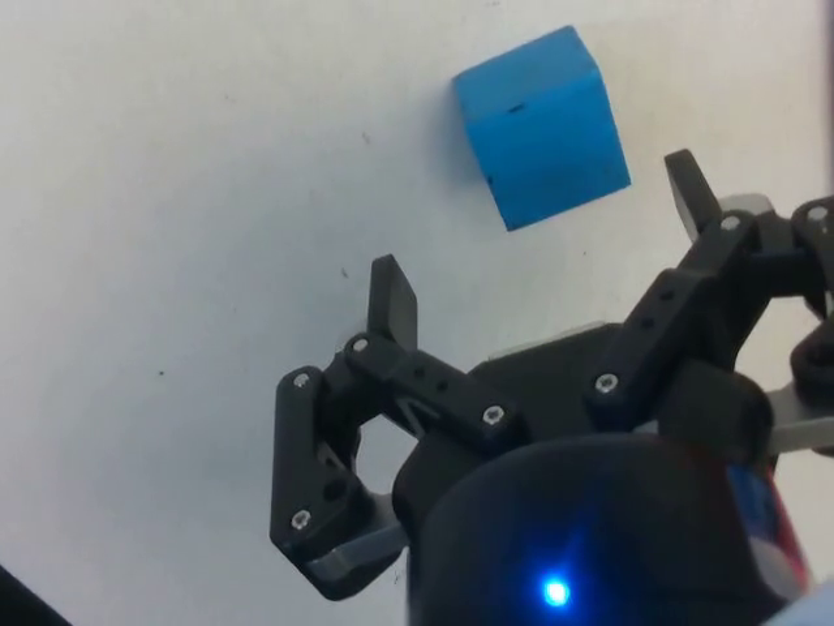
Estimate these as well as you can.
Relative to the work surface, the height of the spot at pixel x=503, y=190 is 0.052 m.
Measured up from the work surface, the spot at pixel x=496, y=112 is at 0.050 m.
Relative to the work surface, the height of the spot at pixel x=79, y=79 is 0.000 m.
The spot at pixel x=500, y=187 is 0.052 m above the work surface.
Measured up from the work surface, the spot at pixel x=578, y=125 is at 0.053 m.
